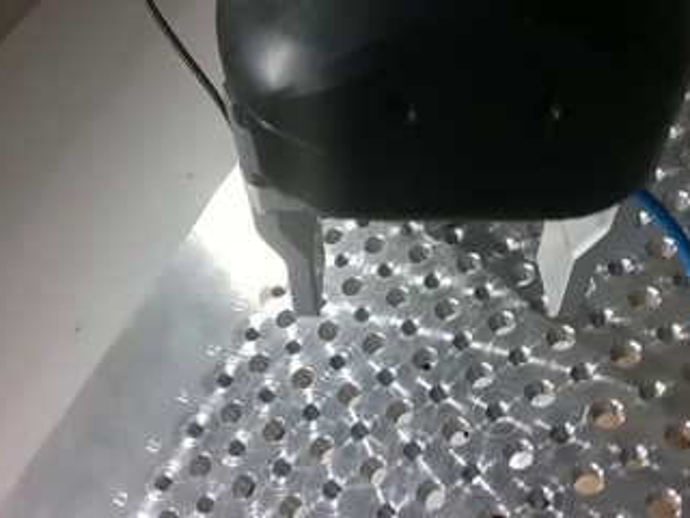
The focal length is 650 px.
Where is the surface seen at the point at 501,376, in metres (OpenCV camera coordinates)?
(0.050, 0.037, 0.205)

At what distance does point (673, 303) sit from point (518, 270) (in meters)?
0.051

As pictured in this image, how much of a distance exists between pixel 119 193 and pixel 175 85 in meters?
0.358

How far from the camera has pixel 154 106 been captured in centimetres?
170.1

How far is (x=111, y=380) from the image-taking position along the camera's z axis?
0.872 ft

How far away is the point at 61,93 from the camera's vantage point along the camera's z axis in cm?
190.9

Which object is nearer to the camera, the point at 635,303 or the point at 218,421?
the point at 635,303

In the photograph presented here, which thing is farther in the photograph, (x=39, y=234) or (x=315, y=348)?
(x=39, y=234)

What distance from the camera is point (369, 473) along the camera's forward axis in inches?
7.99

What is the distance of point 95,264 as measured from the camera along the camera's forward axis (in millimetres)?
1419

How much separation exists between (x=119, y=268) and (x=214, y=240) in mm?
1160

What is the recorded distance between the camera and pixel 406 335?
227 millimetres

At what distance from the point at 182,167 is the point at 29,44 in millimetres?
1043

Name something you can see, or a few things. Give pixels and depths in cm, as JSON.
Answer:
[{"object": "table", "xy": [406, 432], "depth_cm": 20.6}]

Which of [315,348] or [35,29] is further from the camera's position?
[35,29]

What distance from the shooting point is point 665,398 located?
0.599ft

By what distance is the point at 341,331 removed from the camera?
23.9cm

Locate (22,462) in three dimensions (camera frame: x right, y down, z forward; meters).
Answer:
(-0.561, 0.356, 1.173)
